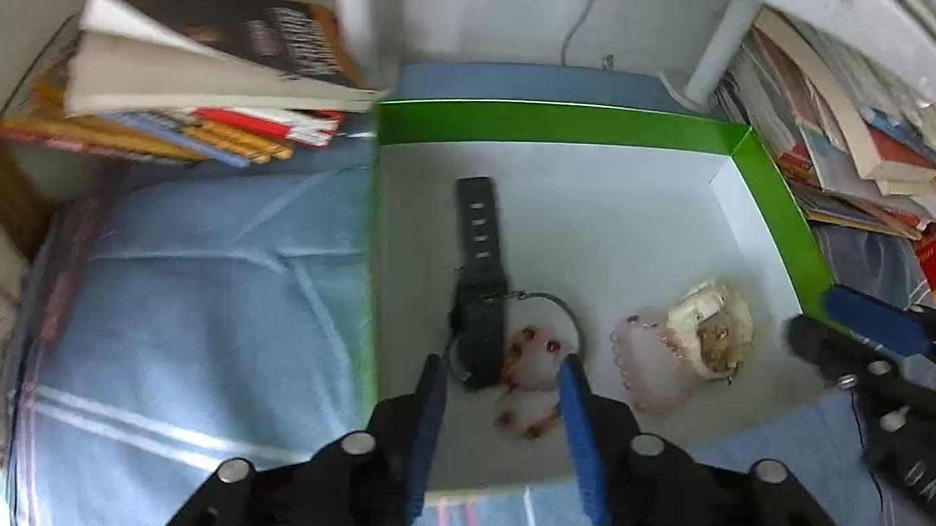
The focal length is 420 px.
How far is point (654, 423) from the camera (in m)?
0.222
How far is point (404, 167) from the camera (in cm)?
25.8
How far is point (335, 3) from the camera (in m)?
0.310
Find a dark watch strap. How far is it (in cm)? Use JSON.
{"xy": [483, 283], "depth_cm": 17.6}
